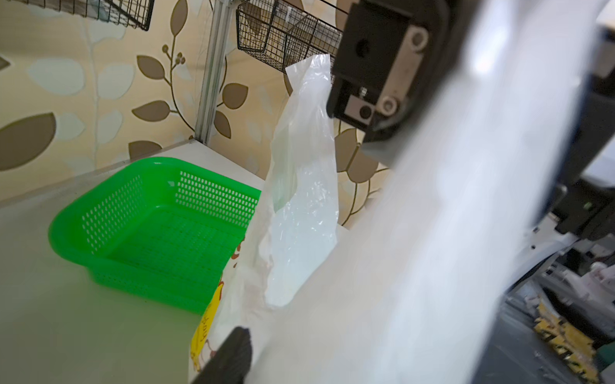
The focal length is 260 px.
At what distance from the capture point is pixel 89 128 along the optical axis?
0.542m

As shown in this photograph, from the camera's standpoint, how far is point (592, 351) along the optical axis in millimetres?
706

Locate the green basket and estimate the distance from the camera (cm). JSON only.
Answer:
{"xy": [111, 212], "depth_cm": 43.7}

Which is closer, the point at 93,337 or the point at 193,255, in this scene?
the point at 93,337

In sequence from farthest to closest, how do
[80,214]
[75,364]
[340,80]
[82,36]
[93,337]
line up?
[82,36]
[80,214]
[93,337]
[75,364]
[340,80]

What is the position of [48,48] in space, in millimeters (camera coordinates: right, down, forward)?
(-404, -211, 427)

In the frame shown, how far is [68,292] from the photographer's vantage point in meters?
0.381

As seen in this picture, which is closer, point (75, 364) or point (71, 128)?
point (75, 364)

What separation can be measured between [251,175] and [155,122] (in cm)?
27.3

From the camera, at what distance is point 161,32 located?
588 mm

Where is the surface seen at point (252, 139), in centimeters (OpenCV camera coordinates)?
(-17.4, -15.5, 83.3)

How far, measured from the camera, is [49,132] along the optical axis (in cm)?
48.1

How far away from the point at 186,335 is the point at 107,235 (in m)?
0.203

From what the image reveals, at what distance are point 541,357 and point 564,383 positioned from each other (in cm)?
5.8

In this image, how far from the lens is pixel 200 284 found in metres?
0.454

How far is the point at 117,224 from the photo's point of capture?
0.455 metres

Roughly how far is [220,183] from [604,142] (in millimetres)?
545

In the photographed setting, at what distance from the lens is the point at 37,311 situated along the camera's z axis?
35.2 cm
